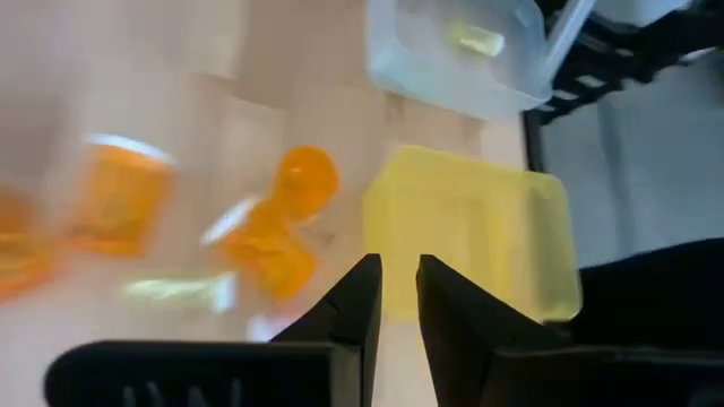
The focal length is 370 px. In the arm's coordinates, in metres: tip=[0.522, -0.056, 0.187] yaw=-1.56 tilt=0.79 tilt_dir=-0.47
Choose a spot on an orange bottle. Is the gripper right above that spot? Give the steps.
Orange bottle: at (263, 248)
Spot straight below the gripper: (276, 305)
Error right in the picture ≈ -0.017 m
Error up in the picture ≈ 0.034 m
Picture right, in the arm's axes = (cos(yaw), sin(yaw)) = (cos(-1.56), sin(-1.56)) = (0.011, -1.000)
Picture up, in the arm's axes = (-sin(yaw), cos(yaw)) = (1.000, 0.011)
Move = error right * picture right + error up * picture up = -0.017 * (0.011, -1.000) + 0.034 * (1.000, 0.011) = (0.034, 0.017) m
Target = tip + move = (0.522, -0.056) + (0.034, 0.017) = (0.556, -0.039) m
Length of the move = sqrt(0.034^2 + 0.017^2) = 0.038 m
Lined up (within 0.02 m)? 0.038 >= 0.02, so no
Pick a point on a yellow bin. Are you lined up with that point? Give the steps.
Yellow bin: at (460, 209)
Spot straight below the gripper: (276, 305)
Error right in the picture ≈ 0.174 m
Error up in the picture ≈ 0.097 m
Picture right, in the arm's axes = (cos(yaw), sin(yaw)) = (cos(-1.56), sin(-1.56)) = (0.011, -1.000)
Picture up, in the arm's axes = (-sin(yaw), cos(yaw)) = (1.000, 0.011)
Move = error right * picture right + error up * picture up = 0.174 * (0.011, -1.000) + 0.097 * (1.000, 0.011) = (0.099, -0.173) m
Target = tip + move = (0.522, -0.056) + (0.099, -0.173) = (0.621, -0.229) m
Length of the move = sqrt(0.099^2 + (-0.173)^2) = 0.199 m
Lined up (within 0.02 m)? 0.199 >= 0.02, so no
